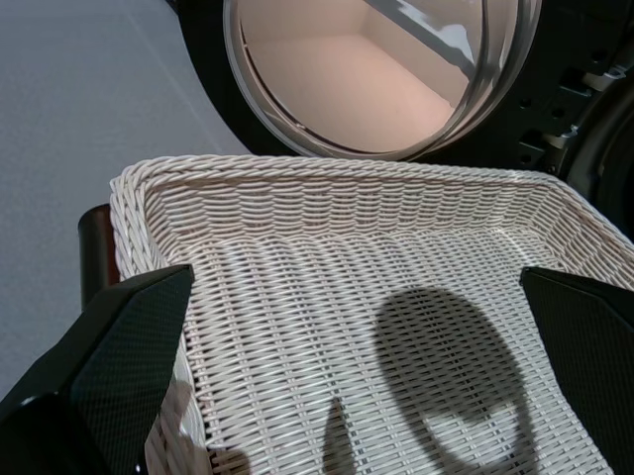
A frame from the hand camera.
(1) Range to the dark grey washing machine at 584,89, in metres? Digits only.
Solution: 0.353
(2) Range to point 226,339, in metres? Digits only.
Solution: 0.242
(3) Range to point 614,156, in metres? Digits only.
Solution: 0.392
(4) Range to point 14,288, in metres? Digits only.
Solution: 0.543
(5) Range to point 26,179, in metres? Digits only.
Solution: 0.640
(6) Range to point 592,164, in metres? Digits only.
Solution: 0.410
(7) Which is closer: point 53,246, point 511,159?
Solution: point 511,159
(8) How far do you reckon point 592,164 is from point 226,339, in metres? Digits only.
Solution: 0.416
